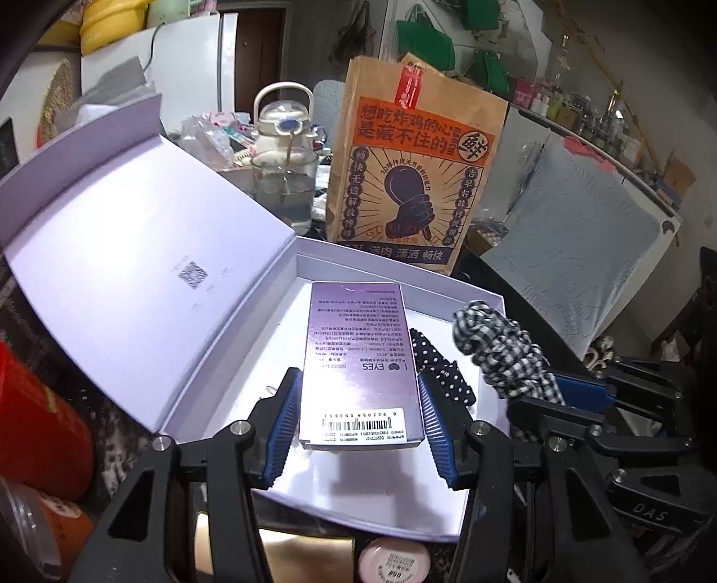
closest to cam between pixel (528, 230) and pixel (328, 378)? Answer in a sentence.
Pixel (328, 378) is closer.
How much further away from here is pixel (225, 404) than pixel (399, 513) in metres? Round it. Tell me briefly.
Close to 0.04 metres.
Give me the range from the camera to pixel (567, 180). I need it in metres. Round it. Tell me briefly.
0.55 metres from the camera.
camera to pixel (193, 400) distance pls
I need it in metres. Round it. Tell me briefly.
About 0.15 metres.
If I'm looking through this camera, how far away is pixel (306, 499) in metres? Round it. Answer in a sentence.
The depth is 0.16 metres.
What distance is there between pixel (225, 404) and pixel (567, 180) in metres? Round it. Tell me briefly.
~0.90 metres
